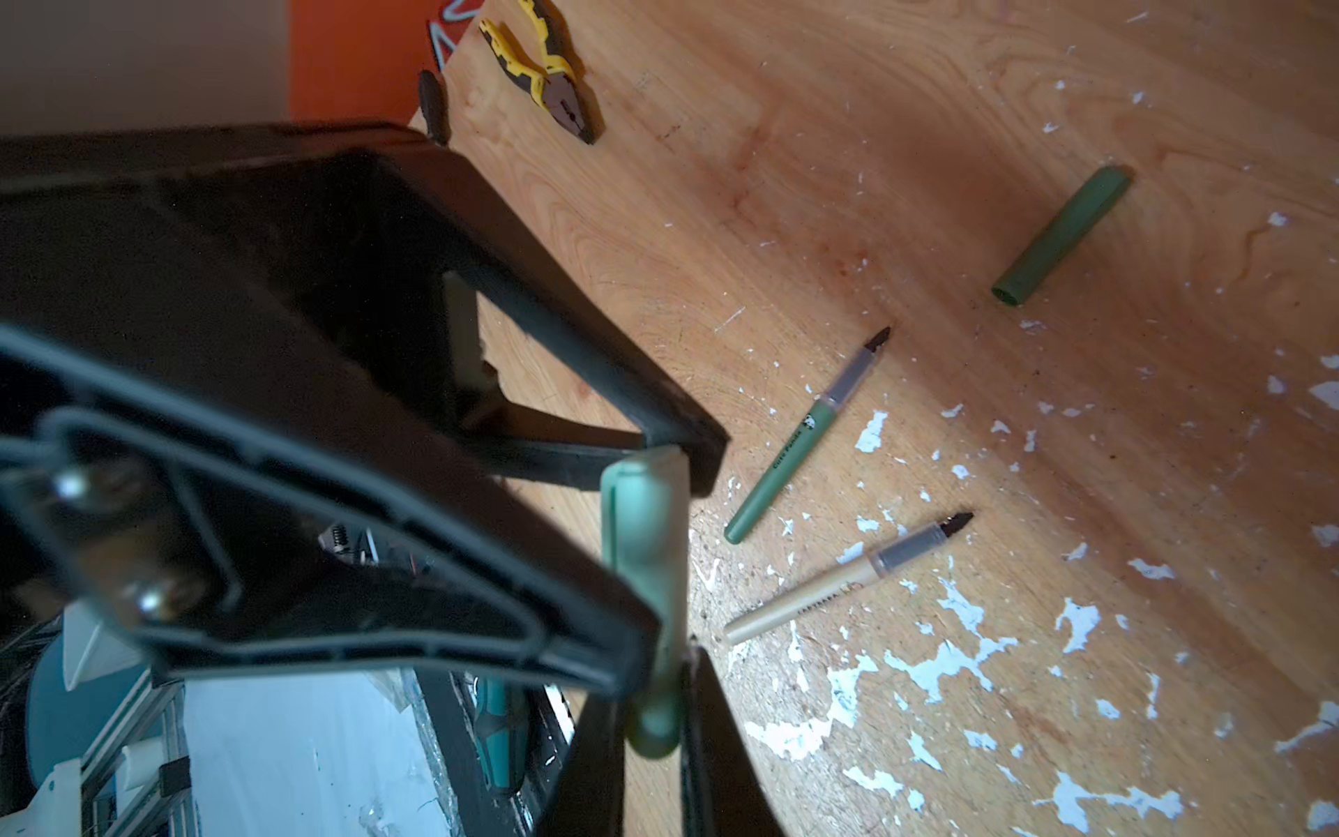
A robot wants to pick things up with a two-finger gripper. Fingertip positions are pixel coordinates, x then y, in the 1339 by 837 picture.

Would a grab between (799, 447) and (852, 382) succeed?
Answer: No

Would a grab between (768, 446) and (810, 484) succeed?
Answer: Yes

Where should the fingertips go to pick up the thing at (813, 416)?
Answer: [[781, 418], [836, 462]]

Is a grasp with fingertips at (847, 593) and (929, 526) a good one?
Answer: No

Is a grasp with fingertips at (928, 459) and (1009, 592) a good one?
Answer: No

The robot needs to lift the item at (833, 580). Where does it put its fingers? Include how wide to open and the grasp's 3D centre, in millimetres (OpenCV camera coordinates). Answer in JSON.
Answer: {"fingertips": [[840, 504], [911, 636]], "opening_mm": 58, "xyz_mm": [99, 69, 212]}

